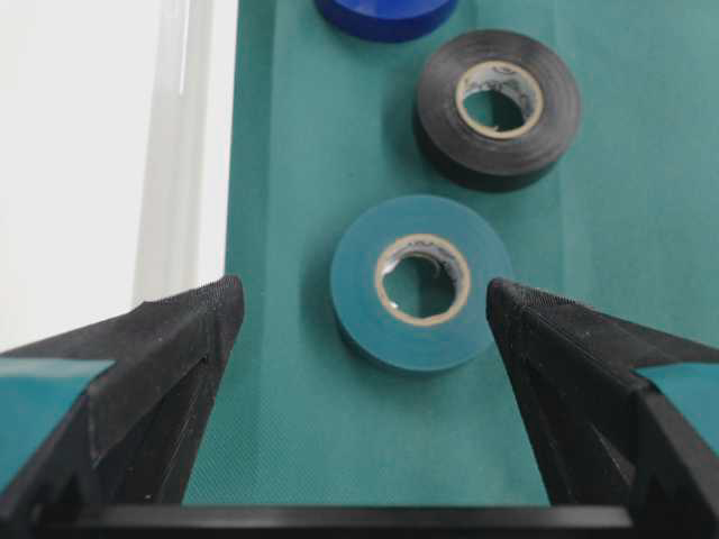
the depth at the spot at column 272, row 336, in mm? Just the number.
=> 284
So how far is the spot at column 466, row 453 from the spot at column 182, row 241, in mm? Just the number.
=> 141
How far back from the lens is the spot at column 466, row 156, in mm? Just the number.
=> 294
